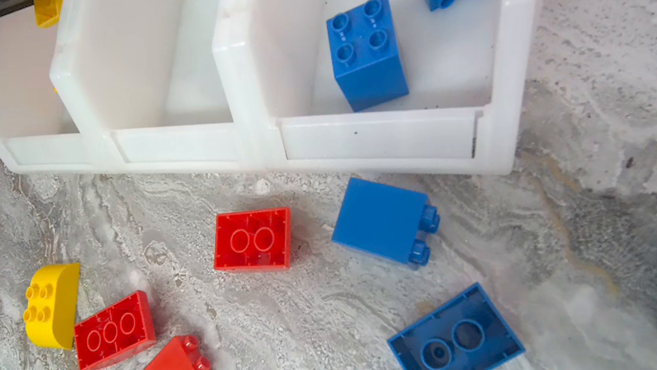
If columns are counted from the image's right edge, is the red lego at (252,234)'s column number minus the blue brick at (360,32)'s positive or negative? Positive
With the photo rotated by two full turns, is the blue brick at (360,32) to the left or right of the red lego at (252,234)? Right
